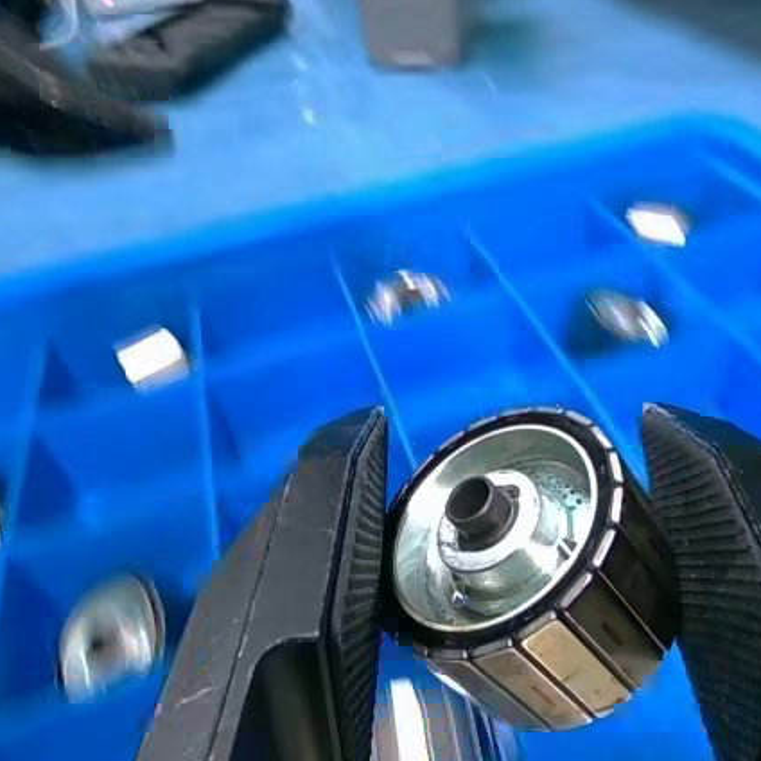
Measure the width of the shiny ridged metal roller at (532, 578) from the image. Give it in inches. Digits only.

1.5

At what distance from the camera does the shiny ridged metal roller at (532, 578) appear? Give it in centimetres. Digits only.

7.6

